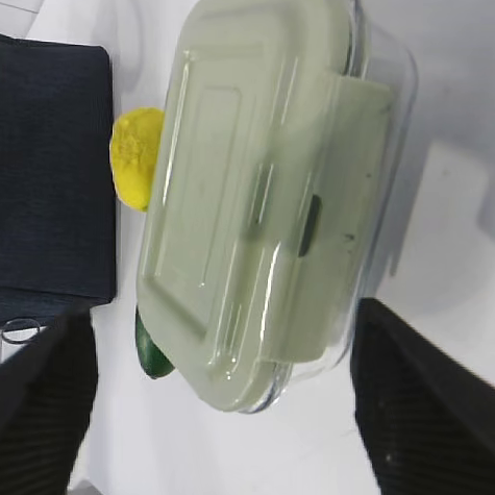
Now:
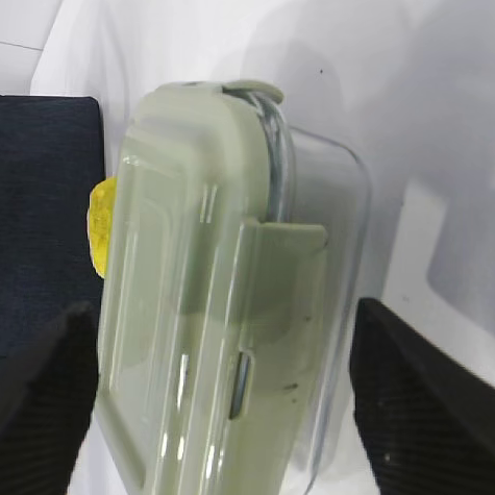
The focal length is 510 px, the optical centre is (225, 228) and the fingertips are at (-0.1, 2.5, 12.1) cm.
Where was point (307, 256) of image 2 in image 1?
[374, 113]
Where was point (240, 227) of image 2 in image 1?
[323, 78]
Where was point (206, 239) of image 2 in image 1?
[284, 104]
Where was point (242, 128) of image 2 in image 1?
out of view
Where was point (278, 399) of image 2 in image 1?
[339, 245]
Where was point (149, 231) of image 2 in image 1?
[210, 116]
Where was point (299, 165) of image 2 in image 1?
[369, 39]
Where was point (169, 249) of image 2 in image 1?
[238, 124]
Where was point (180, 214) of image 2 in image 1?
[255, 86]
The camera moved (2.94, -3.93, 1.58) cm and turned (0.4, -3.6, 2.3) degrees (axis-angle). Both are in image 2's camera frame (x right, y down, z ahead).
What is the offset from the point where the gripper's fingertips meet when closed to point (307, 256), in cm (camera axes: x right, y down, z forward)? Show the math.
Same point in image 1: (374, 113)
Lens distortion: small
With the camera's turn undone = (374, 113) rotated by (-0.4, 3.6, -2.3) degrees = (404, 108)
Disparity in y = 108 - 256 = -148 px
Pixels from centre = 108 - 228 = -120 px
Depth = (focal length * move down - pixels from centre * move ahead) / disparity = (510 * (-3.93) - (-120) * 1.58) / (-148) = (-2004.3 - (-189.6)) / (-148) = -1814.7 / (-148) = 12.3 cm
Right of the camera = (x - centre x) * depth / focal length = (307 - 225) * 12.3 / 510 = 2.0 cm
Down from the camera = (y - centre y) * depth / focal length = (256 - 228) * 12.3 / 510 = 0.7 cm
From the fingertips = (right, down, depth) - fingertips = (2.0, 0.7, 12.3) - (-0.1, 2.5, 12.1) = (2.1, -1.8, 0.2) cm
Between the fingers? maybe
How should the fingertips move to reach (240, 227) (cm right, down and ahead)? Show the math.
Same point in image 1: (323, 78)
Lens distortion: small
With the camera's turn undone = (323, 78) rotated by (-0.4, 3.6, -2.3) degrees = (350, 75)
Disparity in y = 75 - 227 = -152 px
Pixels from centre = 75 - 228 = -153 px
Depth = (focal length * move down - pixels from centre * move ahead) / disparity = (510 * (-3.93) - (-153) * 1.58) / (-152) = (-2004.3 - (-241.74)) / (-152) = -1762.56 / (-152) = 11.6 cm
Right of the camera = (x - centre x) * depth / focal length = (240 - 225) * 11.6 / 510 = 0.3 cm
Down from the camera = (y - centre y) * depth / focal length = (227 - 228) * 11.6 / 510 = 0.0 cm
From the fingertips = (right, down, depth) - fingertips = (0.3, 0.0, 11.6) - (-0.1, 2.5, 12.1) = (0.4, -2.5, -0.5) cm
Between the fingers? no
